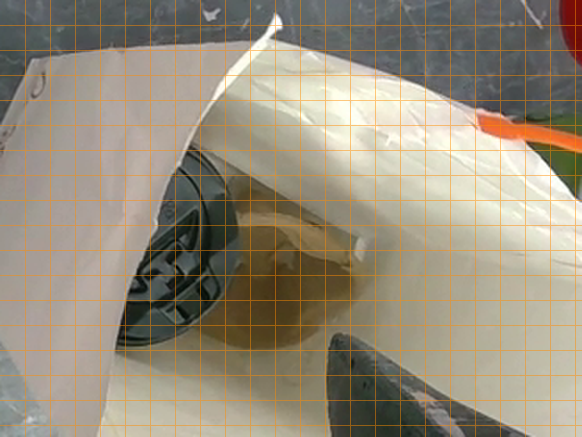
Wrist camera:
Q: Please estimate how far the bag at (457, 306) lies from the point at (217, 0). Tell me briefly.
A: Around 0.22 meters, point to point.
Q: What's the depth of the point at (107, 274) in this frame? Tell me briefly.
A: The camera is 0.20 meters from the point at (107, 274).
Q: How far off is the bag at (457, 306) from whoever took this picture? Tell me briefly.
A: Depth: 0.35 meters.
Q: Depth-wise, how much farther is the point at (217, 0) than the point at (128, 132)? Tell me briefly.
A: Around 0.22 meters deeper.
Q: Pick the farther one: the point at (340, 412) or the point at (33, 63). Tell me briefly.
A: The point at (33, 63) is deeper.
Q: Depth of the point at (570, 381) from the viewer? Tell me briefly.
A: About 0.31 meters from the camera.
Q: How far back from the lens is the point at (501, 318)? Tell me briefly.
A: 0.33 meters.
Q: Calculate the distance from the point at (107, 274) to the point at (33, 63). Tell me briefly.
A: Estimated: 0.22 meters.
